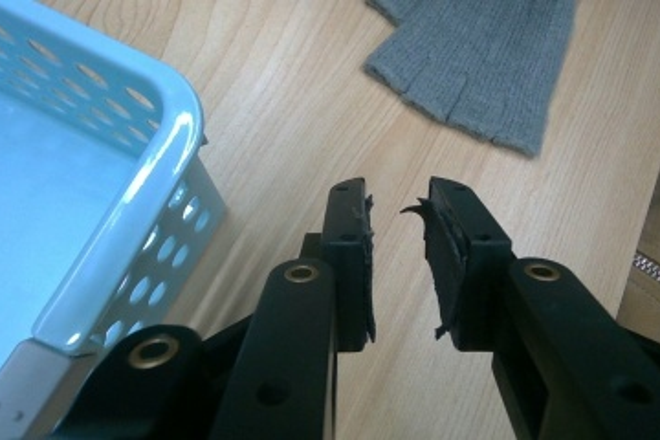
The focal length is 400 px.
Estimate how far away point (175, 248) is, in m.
0.14
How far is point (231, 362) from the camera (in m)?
0.07
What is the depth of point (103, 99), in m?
0.12
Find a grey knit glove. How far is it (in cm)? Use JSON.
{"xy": [468, 59], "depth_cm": 20.5}
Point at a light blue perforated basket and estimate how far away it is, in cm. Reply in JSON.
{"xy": [55, 224], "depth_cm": 16.3}
